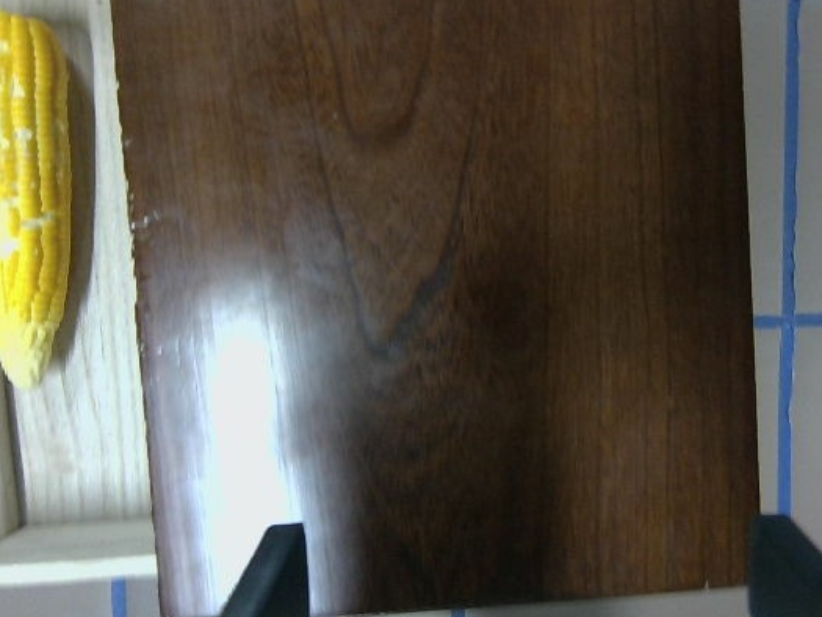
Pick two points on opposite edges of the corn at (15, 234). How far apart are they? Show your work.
True span ≈ 17.8 cm
Edge pixels: (15, 16), (15, 384)
Span in pixels = 384 - 16 = 368 px
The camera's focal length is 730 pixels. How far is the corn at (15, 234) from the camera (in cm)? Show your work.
Distance = focal length * true span / span in pixels = 730 * 17.8 / 368 = 35.3 cm
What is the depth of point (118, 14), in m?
0.292
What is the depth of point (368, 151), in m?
0.299
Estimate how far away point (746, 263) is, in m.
0.308
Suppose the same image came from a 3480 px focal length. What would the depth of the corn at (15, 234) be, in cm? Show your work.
Distance = focal length * true span / span in pixels = 3480 * 17.8 / 368 = 168.3 cm
